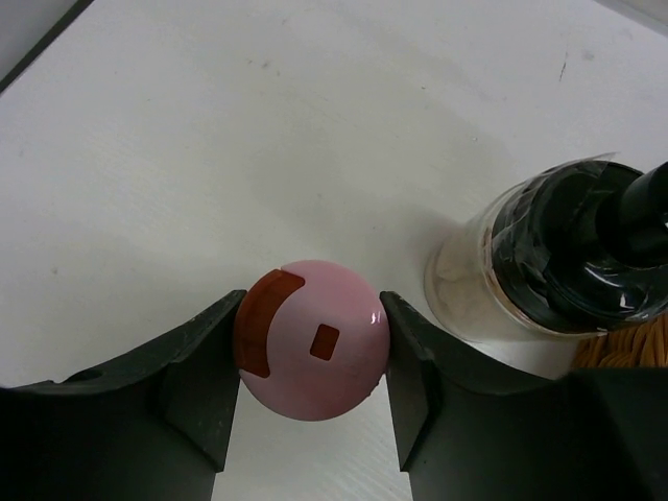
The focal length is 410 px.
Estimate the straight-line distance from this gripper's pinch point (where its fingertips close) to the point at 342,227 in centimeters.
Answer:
9.7

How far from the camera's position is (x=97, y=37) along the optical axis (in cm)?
26.4

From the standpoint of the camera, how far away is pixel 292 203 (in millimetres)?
242

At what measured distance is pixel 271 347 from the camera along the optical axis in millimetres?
117

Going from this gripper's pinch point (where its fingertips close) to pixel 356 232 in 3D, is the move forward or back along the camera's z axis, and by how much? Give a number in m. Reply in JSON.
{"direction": "forward", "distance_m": 0.089}

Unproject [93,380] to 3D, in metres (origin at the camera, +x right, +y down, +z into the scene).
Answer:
(-0.041, 0.022, 0.071)

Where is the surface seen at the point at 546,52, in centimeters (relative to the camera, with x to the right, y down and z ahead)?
(15.0, -13.9, 27.4)

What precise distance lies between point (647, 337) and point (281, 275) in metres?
0.17

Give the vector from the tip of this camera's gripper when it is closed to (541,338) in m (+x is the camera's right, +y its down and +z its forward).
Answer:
(0.089, 0.016, 0.009)

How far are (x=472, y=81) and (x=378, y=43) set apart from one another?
0.221 feet

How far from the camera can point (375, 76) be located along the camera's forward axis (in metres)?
0.26

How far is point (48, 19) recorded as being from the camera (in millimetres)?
271

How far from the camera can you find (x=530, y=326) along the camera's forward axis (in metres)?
0.15

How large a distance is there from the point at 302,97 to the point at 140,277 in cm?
14.7

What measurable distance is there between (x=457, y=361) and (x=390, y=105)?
21.3 cm

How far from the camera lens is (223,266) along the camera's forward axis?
231 mm

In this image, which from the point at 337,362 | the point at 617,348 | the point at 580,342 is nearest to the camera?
the point at 337,362

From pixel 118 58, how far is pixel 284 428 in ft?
0.82

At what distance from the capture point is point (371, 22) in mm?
274

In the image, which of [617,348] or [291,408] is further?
[617,348]

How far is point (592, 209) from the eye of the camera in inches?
4.75

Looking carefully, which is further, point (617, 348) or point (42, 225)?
point (42, 225)

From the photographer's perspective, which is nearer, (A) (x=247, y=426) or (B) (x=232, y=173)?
(A) (x=247, y=426)

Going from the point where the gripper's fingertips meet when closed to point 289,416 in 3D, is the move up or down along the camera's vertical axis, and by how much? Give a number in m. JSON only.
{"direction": "down", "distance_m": 0.031}

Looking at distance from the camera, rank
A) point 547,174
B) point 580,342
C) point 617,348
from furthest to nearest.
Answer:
point 580,342
point 617,348
point 547,174

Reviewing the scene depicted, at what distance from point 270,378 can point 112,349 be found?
0.14 m

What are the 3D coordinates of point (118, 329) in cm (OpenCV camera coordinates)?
(-11.4, 4.0, 22.1)
